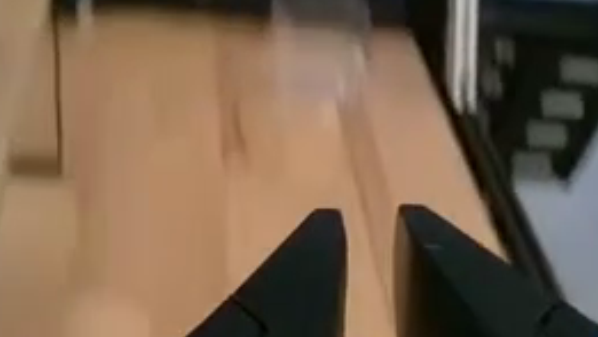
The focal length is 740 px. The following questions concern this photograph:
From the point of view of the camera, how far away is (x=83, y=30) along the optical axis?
61.9 cm

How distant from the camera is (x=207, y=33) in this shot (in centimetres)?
65.2

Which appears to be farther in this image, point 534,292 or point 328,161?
point 328,161

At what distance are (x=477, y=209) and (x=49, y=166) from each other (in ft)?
1.001

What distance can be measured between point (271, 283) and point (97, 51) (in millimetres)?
557

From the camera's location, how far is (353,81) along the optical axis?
0.638 metres

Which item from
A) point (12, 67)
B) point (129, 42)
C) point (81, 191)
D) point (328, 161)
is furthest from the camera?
point (129, 42)

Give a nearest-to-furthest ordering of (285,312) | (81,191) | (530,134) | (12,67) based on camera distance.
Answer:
(285,312) < (12,67) < (81,191) < (530,134)

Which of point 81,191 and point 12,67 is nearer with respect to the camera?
point 12,67

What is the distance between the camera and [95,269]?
446mm

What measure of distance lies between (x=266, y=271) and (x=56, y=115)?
48.7 centimetres

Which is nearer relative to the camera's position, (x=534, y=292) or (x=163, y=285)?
(x=534, y=292)

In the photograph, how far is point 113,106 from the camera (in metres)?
0.554

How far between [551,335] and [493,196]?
504 mm

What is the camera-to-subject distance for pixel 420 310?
0.290 feet

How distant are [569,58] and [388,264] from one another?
0.364m

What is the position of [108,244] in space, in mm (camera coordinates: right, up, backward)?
(-117, -46, -462)

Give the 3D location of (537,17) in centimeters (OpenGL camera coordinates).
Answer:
(23.2, 14.8, -71.3)

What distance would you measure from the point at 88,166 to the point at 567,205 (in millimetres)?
1455

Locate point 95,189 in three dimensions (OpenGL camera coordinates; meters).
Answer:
(-0.134, -0.013, -0.491)

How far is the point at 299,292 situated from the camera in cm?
7.7

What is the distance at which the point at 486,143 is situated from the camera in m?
0.603

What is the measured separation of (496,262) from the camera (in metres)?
0.088
